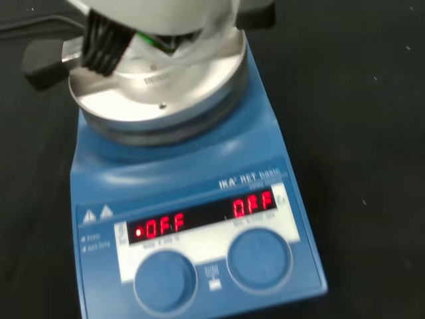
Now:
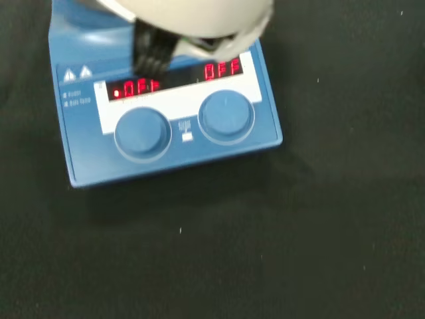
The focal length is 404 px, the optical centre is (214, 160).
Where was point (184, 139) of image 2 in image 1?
[211, 288]
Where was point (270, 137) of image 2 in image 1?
[313, 284]
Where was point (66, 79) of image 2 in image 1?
[86, 221]
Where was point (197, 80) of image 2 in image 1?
[225, 218]
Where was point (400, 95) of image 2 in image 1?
out of view
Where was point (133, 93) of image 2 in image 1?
[155, 233]
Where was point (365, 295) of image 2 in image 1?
out of view
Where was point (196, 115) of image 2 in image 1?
[225, 258]
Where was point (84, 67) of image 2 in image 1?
[105, 207]
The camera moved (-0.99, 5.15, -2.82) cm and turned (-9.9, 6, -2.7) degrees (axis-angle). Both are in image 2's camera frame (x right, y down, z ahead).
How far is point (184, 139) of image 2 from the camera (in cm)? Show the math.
In image 1: (211, 288)
Lens distortion: small
Without the rotation = (211, 288) rotated by (9.9, -6, 2.7) degrees = (165, 214)
Parallax in y = 214 - 139 = 75 px
Pixels from centre = 214 - 160 = 54 px
Depth = (focal length * move down - pixels from centre * move ahead) / parallax = (404 * 5.15 - 54 * (-2.82)) / 75 = (2080.6 - (-152.28)) / 75 = 2232.88 / 75 = 29.8 cm
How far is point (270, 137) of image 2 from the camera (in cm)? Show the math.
In image 1: (313, 284)
Lens distortion: small
Without the rotation = (313, 284) rotated by (9.9, -6, 2.7) degrees = (262, 212)
Parallax in y = 212 - 137 = 75 px
Pixels from centre = 212 - 160 = 52 px
Depth = (focal length * move down - pixels from centre * move ahead) / parallax = (404 * 5.15 - 52 * (-2.82)) / 75 = (2080.6 - (-146.64)) / 75 = 2227.24 / 75 = 29.7 cm
